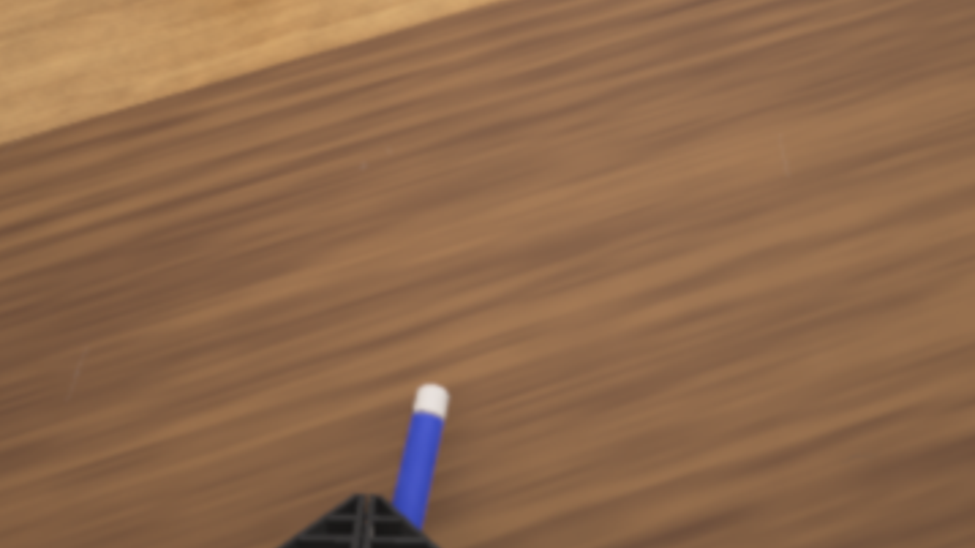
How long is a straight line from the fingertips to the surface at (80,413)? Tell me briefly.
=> The surface at (80,413) is 3.8 inches away.
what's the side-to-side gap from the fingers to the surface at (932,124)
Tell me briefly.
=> 7.2 inches right, more or less.
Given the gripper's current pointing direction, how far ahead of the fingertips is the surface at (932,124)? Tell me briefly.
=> Around 3.7 inches to go.
